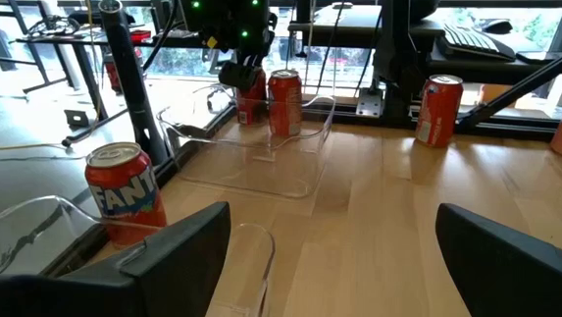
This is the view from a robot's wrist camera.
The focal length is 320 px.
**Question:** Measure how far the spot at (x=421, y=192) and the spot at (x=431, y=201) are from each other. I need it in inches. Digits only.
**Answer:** 0.8

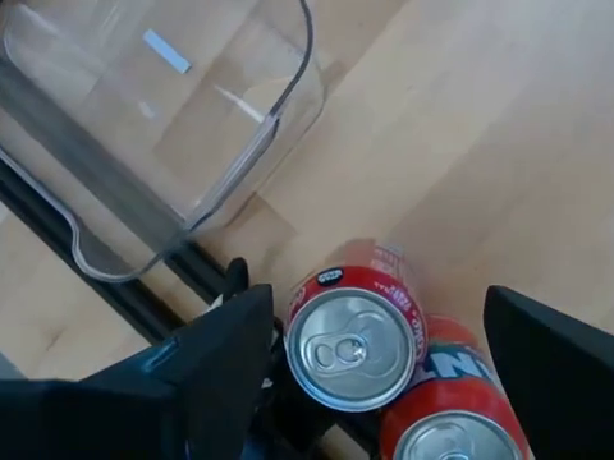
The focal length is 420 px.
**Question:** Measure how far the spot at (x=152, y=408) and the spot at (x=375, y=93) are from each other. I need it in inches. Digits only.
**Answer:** 10.1

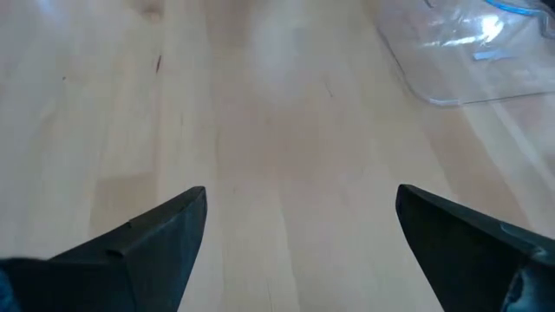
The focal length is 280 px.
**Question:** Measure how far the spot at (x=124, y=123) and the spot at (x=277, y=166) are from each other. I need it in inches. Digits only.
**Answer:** 5.6

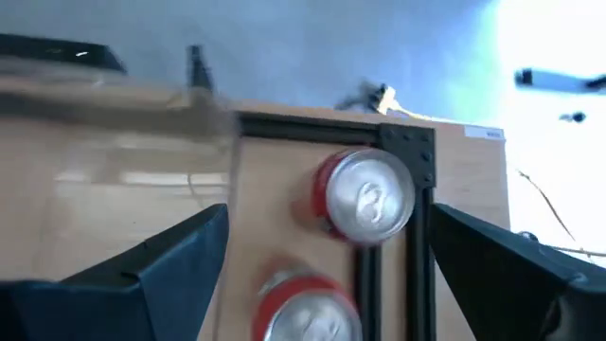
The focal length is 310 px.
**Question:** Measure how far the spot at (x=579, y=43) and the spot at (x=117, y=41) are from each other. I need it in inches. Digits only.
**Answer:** 93.3

